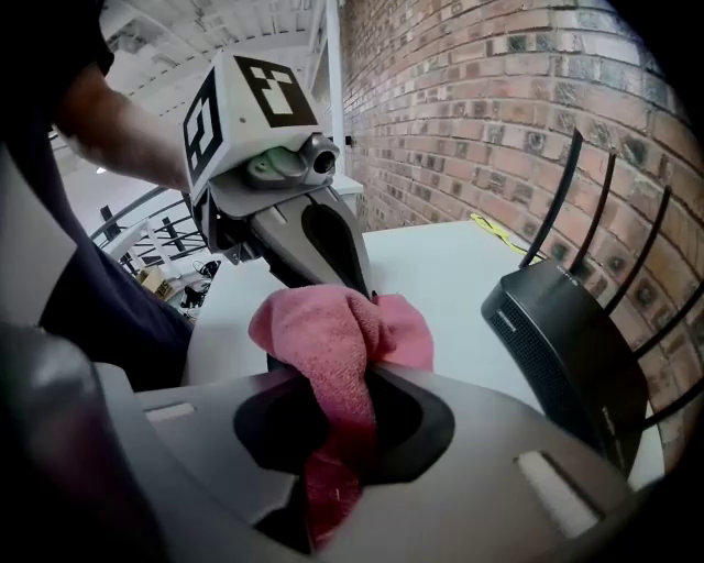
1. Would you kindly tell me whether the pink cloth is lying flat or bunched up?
The pink cloth is bunched up.
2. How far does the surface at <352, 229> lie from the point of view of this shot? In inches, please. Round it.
6
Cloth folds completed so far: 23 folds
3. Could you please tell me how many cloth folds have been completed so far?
23 folds
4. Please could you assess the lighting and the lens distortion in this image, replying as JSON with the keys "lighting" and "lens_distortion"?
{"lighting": "bright", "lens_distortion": "strong fisheye with dark corners"}
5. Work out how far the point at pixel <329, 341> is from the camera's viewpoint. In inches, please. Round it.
3
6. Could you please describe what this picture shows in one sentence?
A gripper holds a pink cloth over a white table while a second gripper with black-and-white markers reaches in, with a black router and a brick wall to the right and a person at the left.
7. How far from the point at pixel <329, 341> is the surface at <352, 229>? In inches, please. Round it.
4
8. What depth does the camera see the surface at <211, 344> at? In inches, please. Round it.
5
